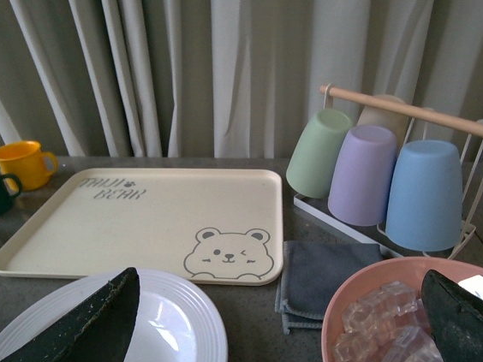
Is the end effector positioned to the left of the cup rack at column 481, row 129?
Answer: Yes
gripper left of the grey cloth at column 316, row 267?
Answer: Yes
vertically in the picture, does the cup rack at column 481, row 129 go down or up to reach the grey cloth at column 316, row 267?
Answer: Down
